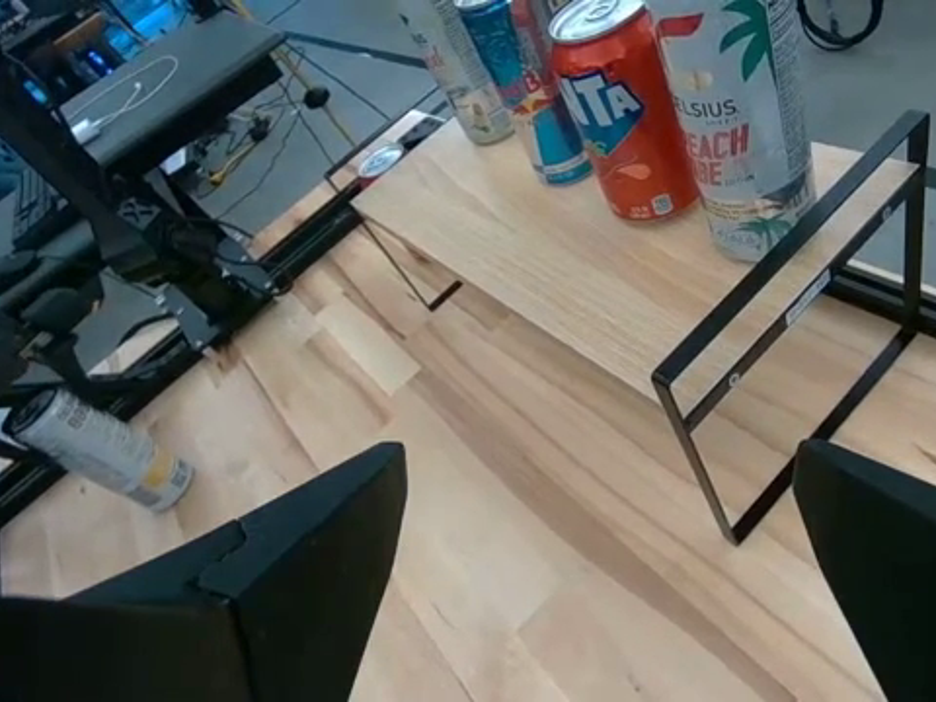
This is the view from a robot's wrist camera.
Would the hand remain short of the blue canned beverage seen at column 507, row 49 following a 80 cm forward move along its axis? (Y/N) N
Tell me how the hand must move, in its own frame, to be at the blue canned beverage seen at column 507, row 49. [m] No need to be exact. left: 0.04 m, then up: 0.09 m, then forward: 0.32 m
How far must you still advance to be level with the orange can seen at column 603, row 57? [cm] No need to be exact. 24 cm
